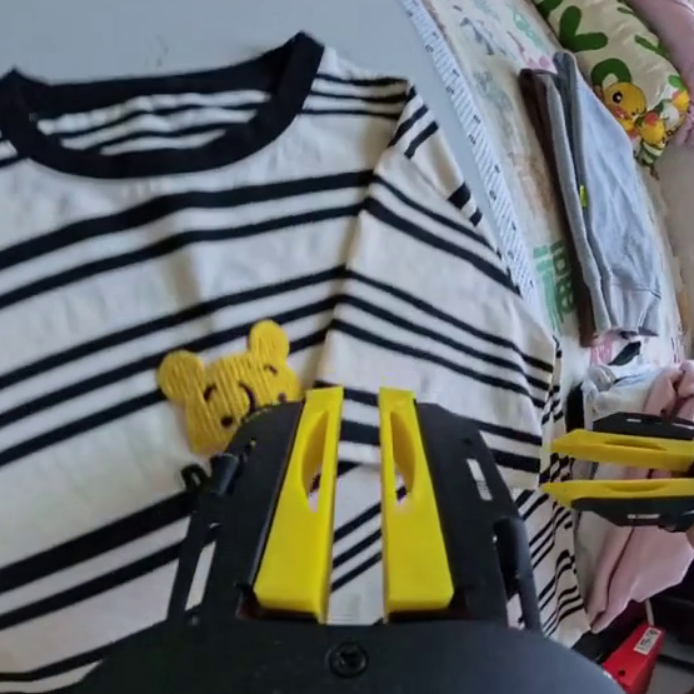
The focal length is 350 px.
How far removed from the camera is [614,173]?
0.414 metres

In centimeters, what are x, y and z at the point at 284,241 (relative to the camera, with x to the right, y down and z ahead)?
(-3.4, -5.8, 18.7)

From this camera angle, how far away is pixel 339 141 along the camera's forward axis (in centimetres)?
21.2

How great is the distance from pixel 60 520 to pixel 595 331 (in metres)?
0.497

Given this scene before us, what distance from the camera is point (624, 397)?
278mm

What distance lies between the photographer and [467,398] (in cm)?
23.8

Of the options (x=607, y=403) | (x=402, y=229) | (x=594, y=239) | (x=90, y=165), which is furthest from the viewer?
(x=594, y=239)

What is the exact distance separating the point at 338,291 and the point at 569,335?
1.022 ft

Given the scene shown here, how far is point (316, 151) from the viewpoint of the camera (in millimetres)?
203

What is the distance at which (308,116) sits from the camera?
201mm

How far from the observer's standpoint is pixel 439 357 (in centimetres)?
23.0

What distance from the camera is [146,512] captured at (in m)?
0.137

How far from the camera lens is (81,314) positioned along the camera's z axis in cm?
13.6

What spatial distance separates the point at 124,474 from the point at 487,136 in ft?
1.352

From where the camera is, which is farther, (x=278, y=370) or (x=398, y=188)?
(x=398, y=188)

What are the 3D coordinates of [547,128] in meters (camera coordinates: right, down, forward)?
(0.252, -0.290, 0.364)

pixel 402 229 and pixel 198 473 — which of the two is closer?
pixel 198 473

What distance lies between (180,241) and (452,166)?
212 millimetres

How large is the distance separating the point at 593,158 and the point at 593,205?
0.091 meters

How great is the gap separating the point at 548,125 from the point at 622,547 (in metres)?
0.531

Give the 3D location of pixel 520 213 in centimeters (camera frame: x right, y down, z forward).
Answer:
(17.9, -14.3, 32.8)

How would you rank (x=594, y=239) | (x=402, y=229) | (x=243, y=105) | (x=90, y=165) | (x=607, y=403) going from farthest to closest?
1. (x=594, y=239)
2. (x=607, y=403)
3. (x=402, y=229)
4. (x=243, y=105)
5. (x=90, y=165)

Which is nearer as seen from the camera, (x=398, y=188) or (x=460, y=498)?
(x=460, y=498)
